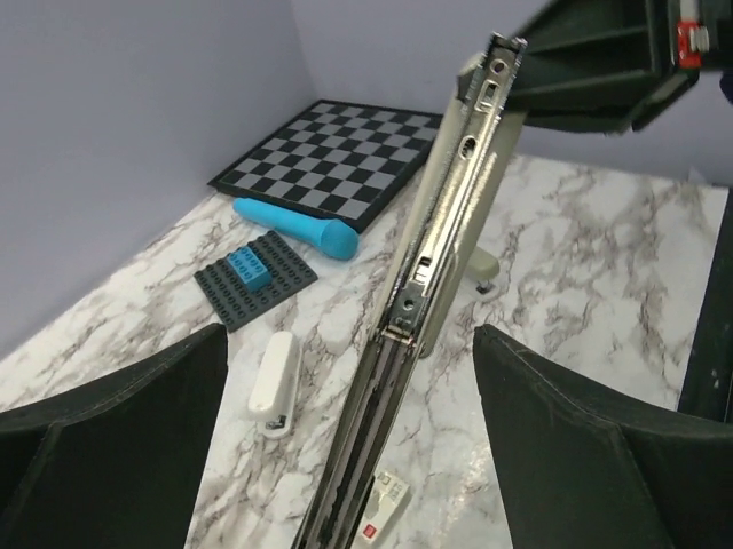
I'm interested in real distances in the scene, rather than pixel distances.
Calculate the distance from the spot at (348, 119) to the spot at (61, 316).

A string stretched from the spot at (348, 119) to the spot at (61, 316) would measure 22.1 inches.

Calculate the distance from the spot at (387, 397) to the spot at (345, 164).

A string stretched from the spot at (387, 397) to the spot at (345, 164) would measure 22.6 inches.

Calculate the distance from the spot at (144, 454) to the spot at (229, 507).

A string stretched from the spot at (144, 454) to the spot at (229, 507) would measure 13.8 inches.

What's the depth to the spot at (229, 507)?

The range from the camera to the spot at (229, 507) is 15.5 inches.

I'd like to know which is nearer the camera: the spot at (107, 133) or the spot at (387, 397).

Checking the spot at (107, 133) against the spot at (387, 397), the one with less depth is the spot at (387, 397).

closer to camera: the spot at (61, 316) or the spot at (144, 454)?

Comparing the spot at (61, 316) with the spot at (144, 454), the nearer to the camera is the spot at (144, 454).

